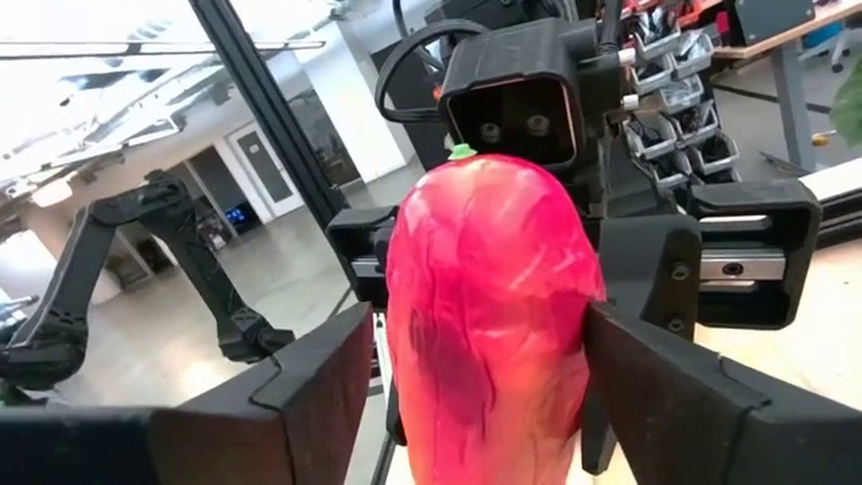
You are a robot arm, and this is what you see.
Query: What is the Euclidean distance from the gripper fingertips to the fruit located at (492, 324), in cm?
Result: 1.2 centimetres
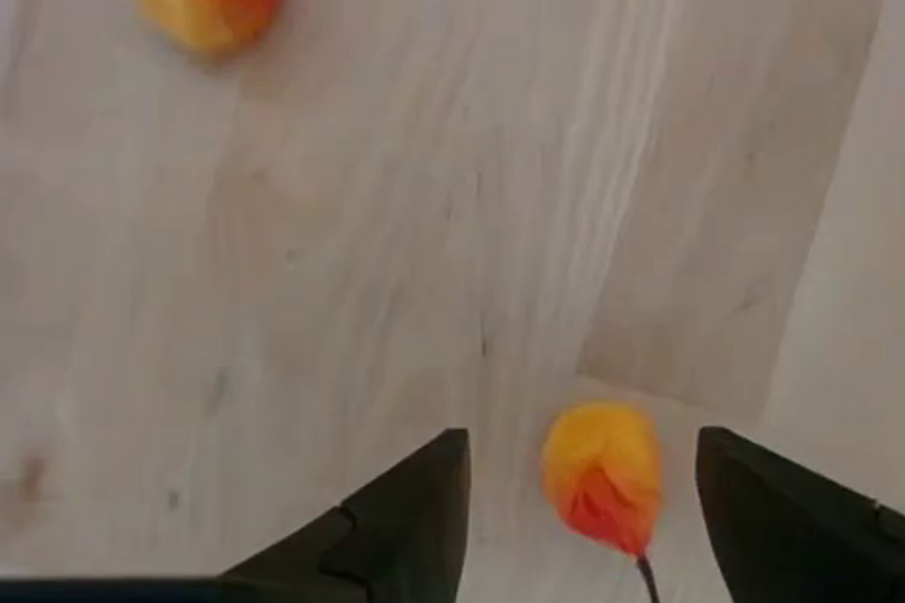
Query: What is the Euclidean distance from the gripper fingertips to the small orange fruit located at (604, 474), in cm?
Result: 1.8 centimetres
